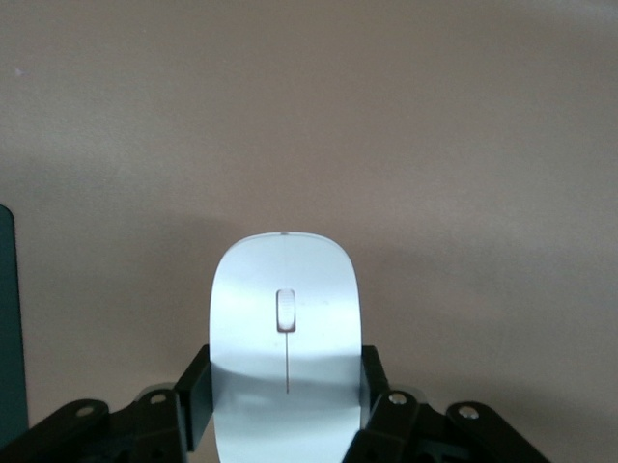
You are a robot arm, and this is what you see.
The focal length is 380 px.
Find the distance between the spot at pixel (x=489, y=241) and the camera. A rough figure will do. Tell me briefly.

It's about 27 cm away.

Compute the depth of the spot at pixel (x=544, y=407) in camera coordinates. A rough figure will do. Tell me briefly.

The spot at pixel (x=544, y=407) sits about 29 cm away.

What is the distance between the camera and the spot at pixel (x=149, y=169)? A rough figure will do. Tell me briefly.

Somewhere near 25 cm.

